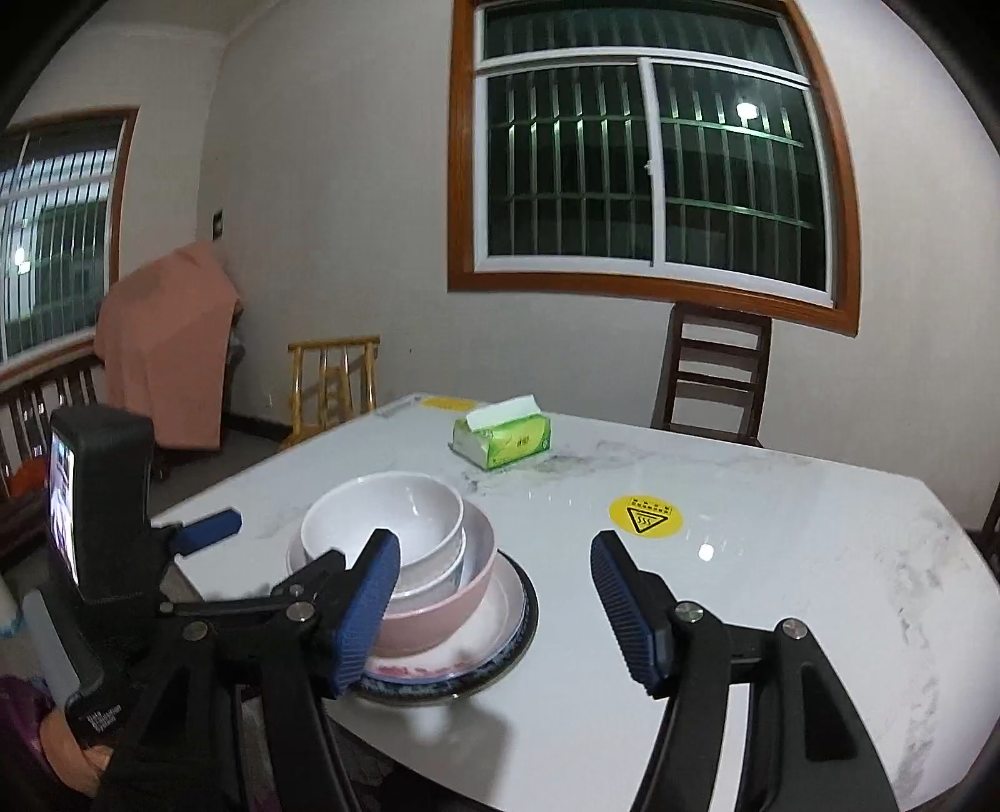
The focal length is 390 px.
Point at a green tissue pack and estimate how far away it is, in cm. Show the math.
Position in the image: (505, 432)
Edges: (453, 450), (547, 416)
Apparent span = √((547 − 453)² + (450 − 416)²) = 100 px
Real span ≈ 16.2 cm
Depth = focal length × real span / apparent span = 390 × 16.2 / 100 = 63.2 cm
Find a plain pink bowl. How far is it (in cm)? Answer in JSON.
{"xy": [418, 629], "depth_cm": 20.9}
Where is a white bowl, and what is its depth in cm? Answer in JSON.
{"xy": [422, 508], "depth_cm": 30.2}
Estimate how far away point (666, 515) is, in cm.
45.6
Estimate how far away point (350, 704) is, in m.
0.219
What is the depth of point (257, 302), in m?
1.886
